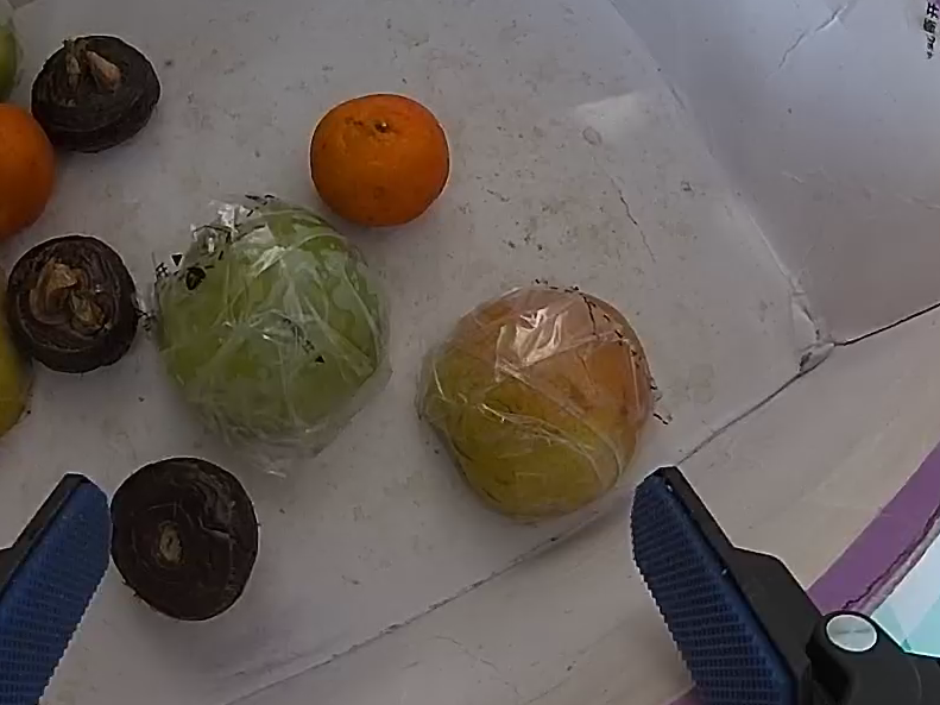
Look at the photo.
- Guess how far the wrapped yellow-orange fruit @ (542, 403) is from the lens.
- That's 17.6cm.
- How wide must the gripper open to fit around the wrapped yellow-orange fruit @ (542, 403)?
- I'd say 6.0cm.
